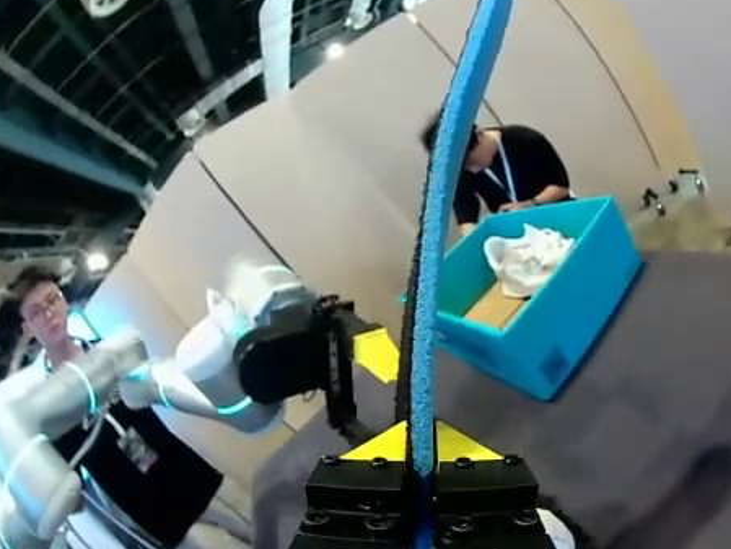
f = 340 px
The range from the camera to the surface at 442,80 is 66.4 inches.
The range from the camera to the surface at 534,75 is 61.9 inches.
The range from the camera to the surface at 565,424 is 13.6 inches.
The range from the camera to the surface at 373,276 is 71.6 inches.
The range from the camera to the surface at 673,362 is 10.9 inches.
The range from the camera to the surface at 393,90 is 67.4 inches.
